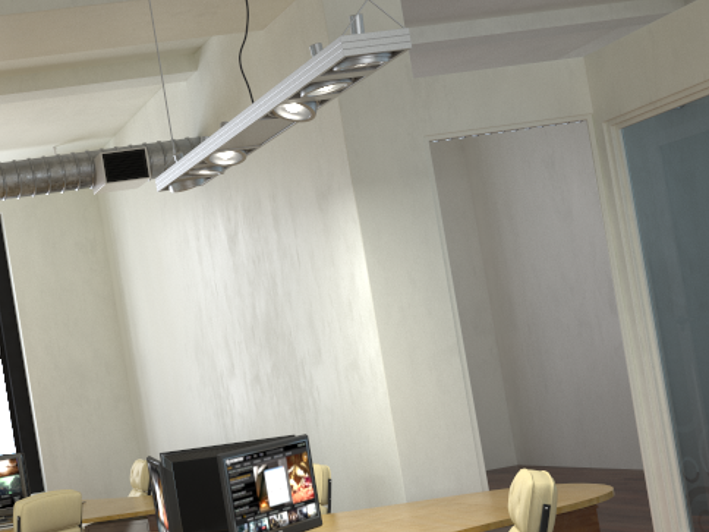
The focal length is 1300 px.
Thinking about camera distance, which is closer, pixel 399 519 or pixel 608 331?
pixel 399 519

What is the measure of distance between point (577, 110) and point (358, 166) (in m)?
1.62

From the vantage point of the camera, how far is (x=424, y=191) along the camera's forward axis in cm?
904

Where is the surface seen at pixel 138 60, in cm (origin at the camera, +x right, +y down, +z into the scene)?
(-182, -176, 1119)

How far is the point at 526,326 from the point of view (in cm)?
1632

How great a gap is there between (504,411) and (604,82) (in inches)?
317

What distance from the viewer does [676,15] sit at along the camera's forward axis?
8747 mm

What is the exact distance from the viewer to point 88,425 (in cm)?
1483

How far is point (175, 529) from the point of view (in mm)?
6569

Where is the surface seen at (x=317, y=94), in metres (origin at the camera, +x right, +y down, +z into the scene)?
(-0.18, -0.78, 6.17)

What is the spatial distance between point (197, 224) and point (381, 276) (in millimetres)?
3489

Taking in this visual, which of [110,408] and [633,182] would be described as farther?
[110,408]

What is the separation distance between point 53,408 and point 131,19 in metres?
6.98

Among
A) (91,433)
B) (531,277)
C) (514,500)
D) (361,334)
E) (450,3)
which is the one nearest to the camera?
(514,500)

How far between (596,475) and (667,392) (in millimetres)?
5492

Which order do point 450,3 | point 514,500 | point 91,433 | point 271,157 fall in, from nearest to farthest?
point 514,500 → point 271,157 → point 450,3 → point 91,433

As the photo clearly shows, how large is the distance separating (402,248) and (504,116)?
1165mm

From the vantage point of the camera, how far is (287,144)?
976 cm

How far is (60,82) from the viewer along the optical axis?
10.9 meters

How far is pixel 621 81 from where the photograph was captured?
9.28 m

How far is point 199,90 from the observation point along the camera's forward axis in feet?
37.3

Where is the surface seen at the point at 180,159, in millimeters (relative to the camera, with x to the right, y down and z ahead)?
(-1000, -633, 7686)

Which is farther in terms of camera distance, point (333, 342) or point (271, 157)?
point (271, 157)
